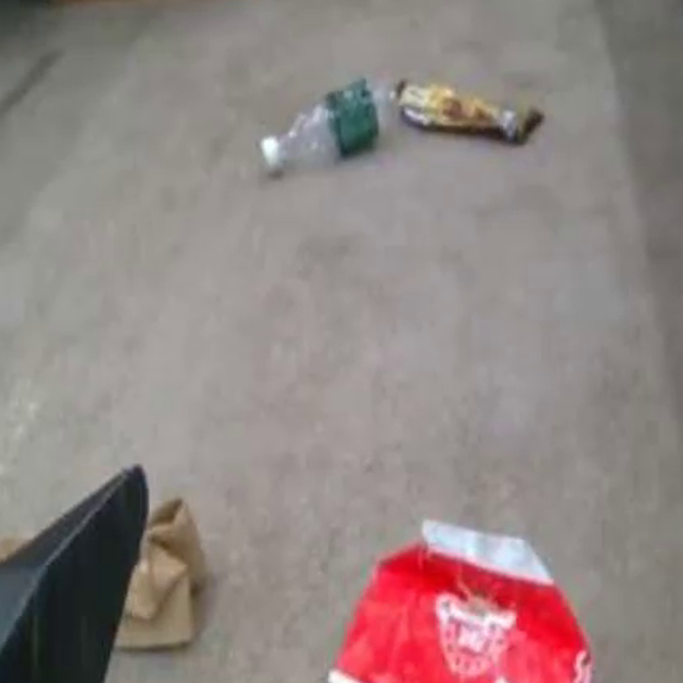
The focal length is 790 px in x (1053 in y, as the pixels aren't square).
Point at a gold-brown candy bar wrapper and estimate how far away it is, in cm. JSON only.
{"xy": [429, 105], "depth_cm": 101.7}
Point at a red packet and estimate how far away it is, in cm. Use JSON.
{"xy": [465, 639], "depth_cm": 48.8}
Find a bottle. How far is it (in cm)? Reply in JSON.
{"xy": [343, 126], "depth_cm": 96.9}
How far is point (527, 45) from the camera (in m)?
1.149
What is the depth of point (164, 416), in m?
0.716
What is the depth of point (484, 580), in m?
0.494
